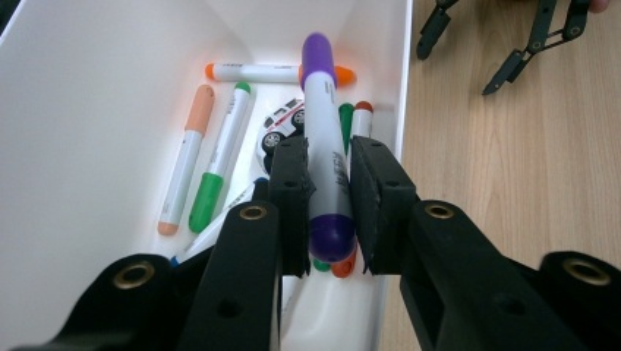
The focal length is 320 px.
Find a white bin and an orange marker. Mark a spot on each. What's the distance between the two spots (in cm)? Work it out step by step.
White bin: pixel (104, 60), depth ≈ 20.2 cm
Orange marker: pixel (204, 98), depth ≈ 27.6 cm
Offset across the image ≈ 4.0 cm
Depth offset = 27.6 - 20.2 = 7.4 cm
Straight-line distance = sqrt(offset across the image^2 + depth offset^2) = sqrt(4.0^2 + 7.4^2) = 8.4 cm
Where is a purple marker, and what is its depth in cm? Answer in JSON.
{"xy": [333, 239], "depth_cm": 9.7}
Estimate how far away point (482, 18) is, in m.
0.296
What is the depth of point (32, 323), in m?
0.166
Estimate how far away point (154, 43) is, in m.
0.237
